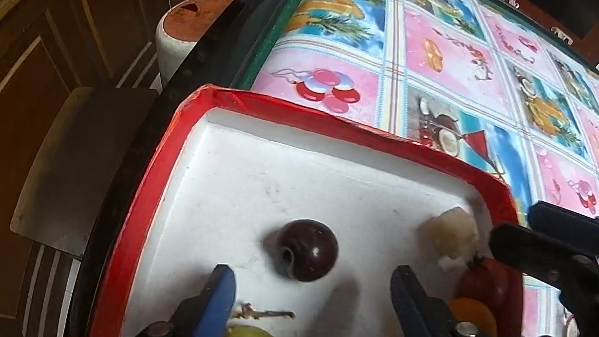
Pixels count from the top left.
- If your gaze crosses the photo side to side and lands on the red tomato @ x=487, y=281 earlier than the dark plum, which edge is it heading toward, left or right?
= left
- Suppose the lens faces south horizontally: is the red tomato @ x=487, y=281 more to the west or east of the image centre?
= west
